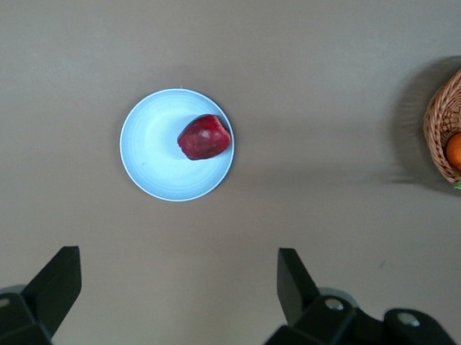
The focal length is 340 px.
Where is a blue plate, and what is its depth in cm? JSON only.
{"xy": [156, 162], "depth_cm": 60.4}
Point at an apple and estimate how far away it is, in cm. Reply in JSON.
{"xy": [203, 139], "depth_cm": 53.6}
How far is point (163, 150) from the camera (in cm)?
60.2
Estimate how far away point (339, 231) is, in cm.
63.4
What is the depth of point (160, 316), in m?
0.656
